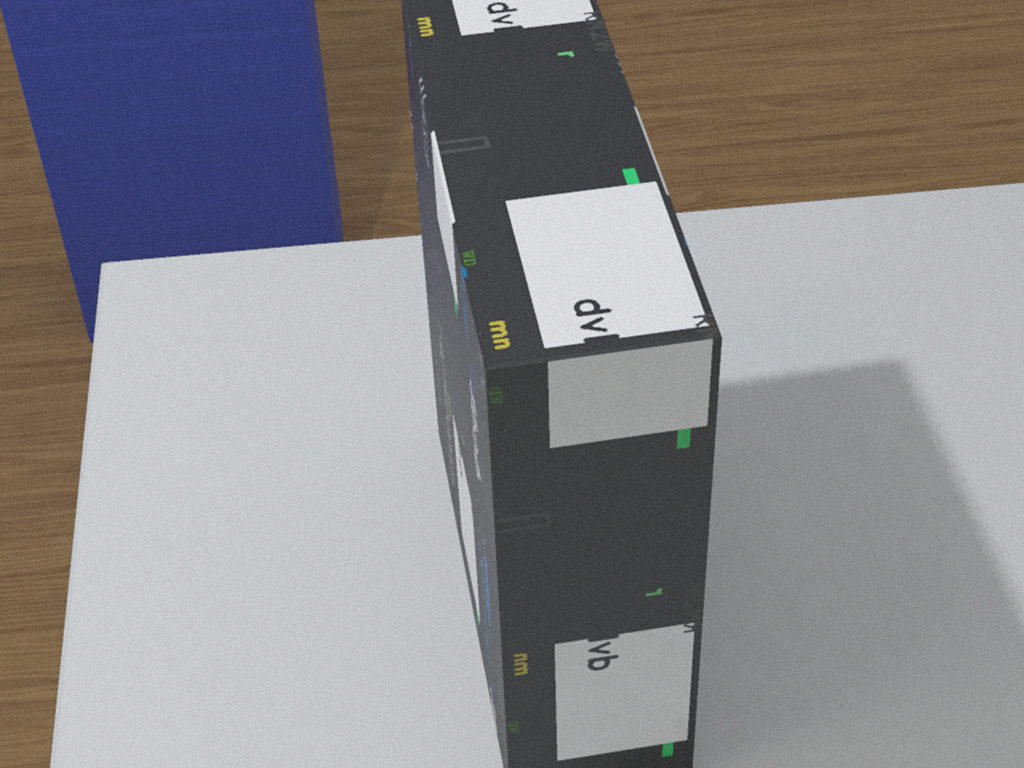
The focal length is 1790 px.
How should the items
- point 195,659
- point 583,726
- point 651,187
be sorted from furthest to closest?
point 195,659 > point 583,726 > point 651,187

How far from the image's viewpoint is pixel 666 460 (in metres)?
0.46

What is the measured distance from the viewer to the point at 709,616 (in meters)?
0.61

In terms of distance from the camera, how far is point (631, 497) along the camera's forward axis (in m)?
0.47

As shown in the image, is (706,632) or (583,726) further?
(706,632)

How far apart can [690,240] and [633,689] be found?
0.904 ft

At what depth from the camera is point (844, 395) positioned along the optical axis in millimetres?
686

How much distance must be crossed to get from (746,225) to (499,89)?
272 millimetres

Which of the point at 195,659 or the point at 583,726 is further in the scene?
the point at 195,659

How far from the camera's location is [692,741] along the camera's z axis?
55.2 centimetres

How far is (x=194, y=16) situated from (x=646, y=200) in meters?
1.36

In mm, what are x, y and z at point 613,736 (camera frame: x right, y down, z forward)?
(31, 107, 543)

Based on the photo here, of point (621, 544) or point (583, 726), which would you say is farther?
point (583, 726)

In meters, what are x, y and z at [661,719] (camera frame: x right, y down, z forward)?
(0.045, 0.102, 0.541)

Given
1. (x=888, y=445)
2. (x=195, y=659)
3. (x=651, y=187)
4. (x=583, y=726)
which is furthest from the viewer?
(x=888, y=445)

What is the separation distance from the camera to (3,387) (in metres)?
1.98

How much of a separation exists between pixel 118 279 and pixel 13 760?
3.294ft

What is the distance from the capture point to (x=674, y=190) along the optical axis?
7.203 ft

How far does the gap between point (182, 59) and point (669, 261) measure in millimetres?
1405

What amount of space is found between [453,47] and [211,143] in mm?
1366

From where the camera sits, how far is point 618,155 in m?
0.49

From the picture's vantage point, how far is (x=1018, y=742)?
22.51 inches

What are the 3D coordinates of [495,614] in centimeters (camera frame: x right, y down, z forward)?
(-0.5, 6.6, 50.9)
